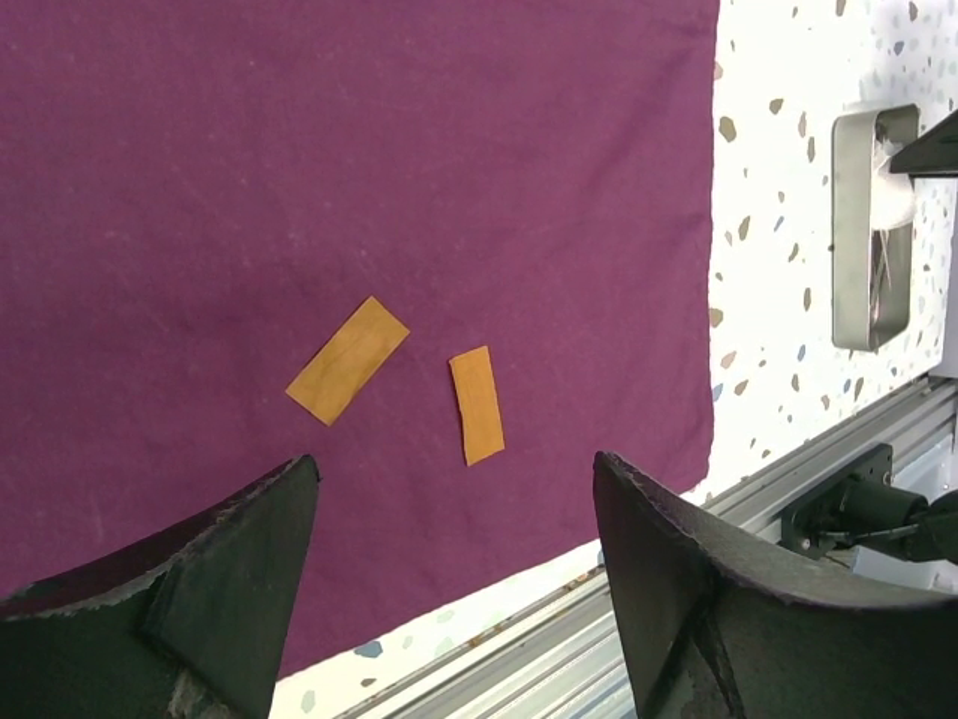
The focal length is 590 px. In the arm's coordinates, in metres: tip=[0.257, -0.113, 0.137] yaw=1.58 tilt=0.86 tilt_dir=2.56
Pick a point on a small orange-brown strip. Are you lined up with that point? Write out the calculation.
Small orange-brown strip: pixel (370, 336)
Spot straight below the gripper: (308, 382)
Offset right in the picture ≈ 0.028 m
Offset up in the picture ≈ 0.018 m
Picture right, in the arm's axes = (cos(yaw), sin(yaw)) = (cos(1.58), sin(1.58)) = (-0.009, 1.000)
Picture up, in the arm's axes = (-sin(yaw), cos(yaw)) = (-1.000, -0.009)
Move = offset right × picture right + offset up × picture up = 0.028 × (-0.009, 1.000) + 0.018 × (-1.000, -0.009) = (-0.018, 0.028) m
Goal = tip + move = (0.257, -0.113) + (-0.018, 0.028) = (0.239, -0.085) m
Distance to move = √((-0.018)² + 0.028²) = 0.033 m
Lined up (within 0.02 m)? 0.033 ≥ 0.02, so no
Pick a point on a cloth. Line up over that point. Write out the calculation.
Cloth: pixel (231, 171)
Spot straight below the gripper: (308, 382)
Offset right in the picture ≈ -0.027 m
Offset up in the picture ≈ 0.084 m
Picture right, in the arm's axes = (cos(yaw), sin(yaw)) = (cos(1.58), sin(1.58)) = (-0.009, 1.000)
Picture up, in the arm's axes = (-sin(yaw), cos(yaw)) = (-1.000, -0.009)
Move = offset right × picture right + offset up × picture up = -0.027 × (-0.009, 1.000) + 0.084 × (-1.000, -0.009) = (-0.084, -0.028) m
Goal = tip + move = (0.257, -0.113) + (-0.084, -0.028) = (0.173, -0.141) m
Distance to move = √((-0.084)² + (-0.028)²) = 0.089 m
Lined up before moving (within 0.02 m)? 0.089 ≥ 0.02, so no
